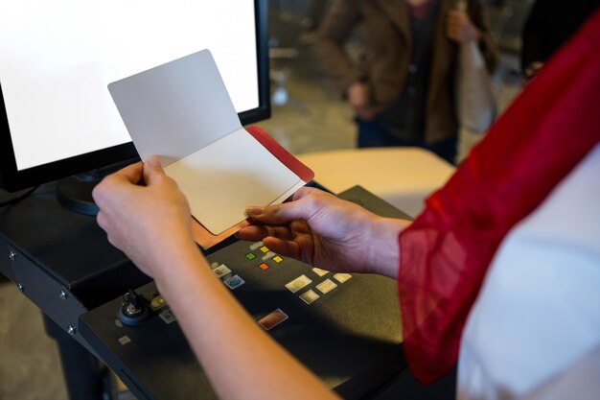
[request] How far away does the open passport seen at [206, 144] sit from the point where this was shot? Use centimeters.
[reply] 77 cm
